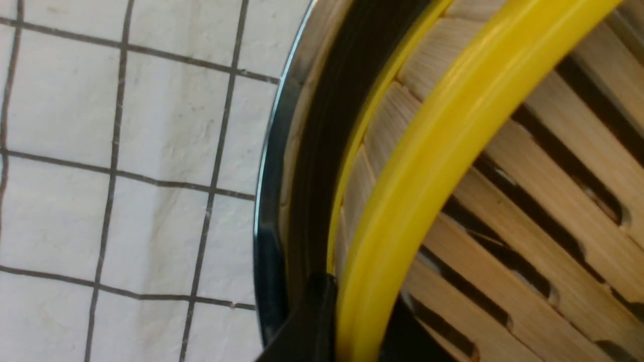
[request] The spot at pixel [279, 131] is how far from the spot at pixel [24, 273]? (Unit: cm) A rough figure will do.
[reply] 14 centimetres
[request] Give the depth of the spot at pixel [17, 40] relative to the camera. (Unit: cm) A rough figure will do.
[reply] 17 centimetres
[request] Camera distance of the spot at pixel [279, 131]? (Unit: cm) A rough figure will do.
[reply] 12 centimetres
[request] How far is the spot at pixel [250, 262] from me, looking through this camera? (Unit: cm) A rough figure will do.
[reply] 19 centimetres
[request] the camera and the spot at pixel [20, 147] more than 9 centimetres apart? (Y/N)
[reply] Y
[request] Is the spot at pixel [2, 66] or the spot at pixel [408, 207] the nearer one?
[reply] the spot at pixel [408, 207]
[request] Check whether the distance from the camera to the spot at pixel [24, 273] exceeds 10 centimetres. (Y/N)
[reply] Y
